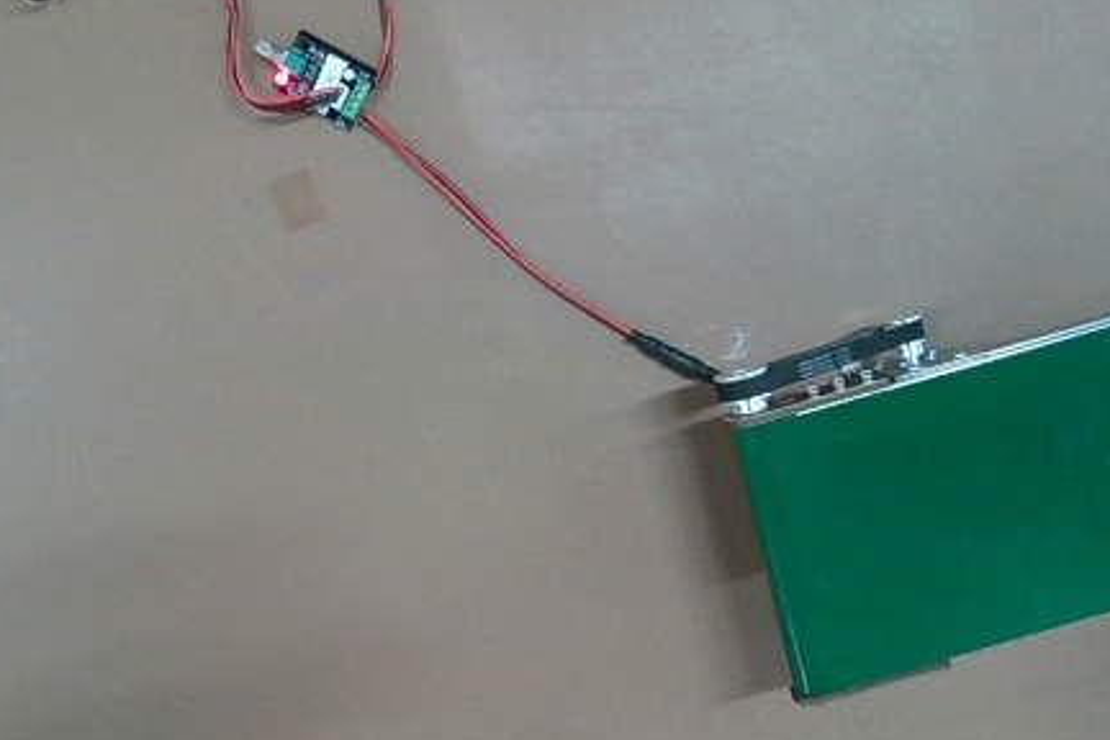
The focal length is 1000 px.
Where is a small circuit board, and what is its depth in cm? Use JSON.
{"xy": [309, 65], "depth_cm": 53.3}
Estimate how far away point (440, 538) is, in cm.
57.5
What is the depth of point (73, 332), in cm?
55.5
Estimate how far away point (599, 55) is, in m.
0.542
